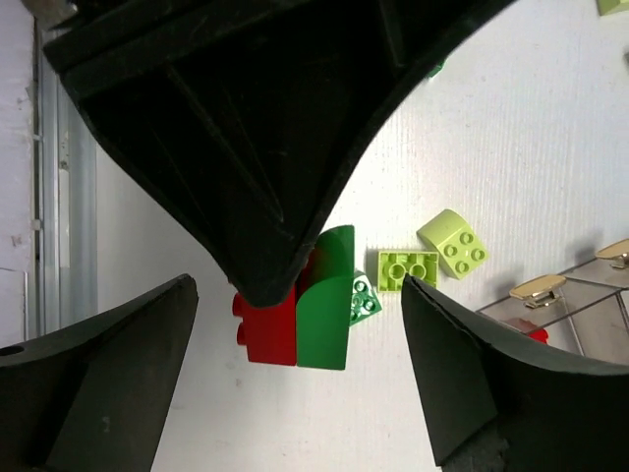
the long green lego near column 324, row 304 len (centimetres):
5
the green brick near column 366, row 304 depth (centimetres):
29
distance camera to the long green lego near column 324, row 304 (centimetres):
13
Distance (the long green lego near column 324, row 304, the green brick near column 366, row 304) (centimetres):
17
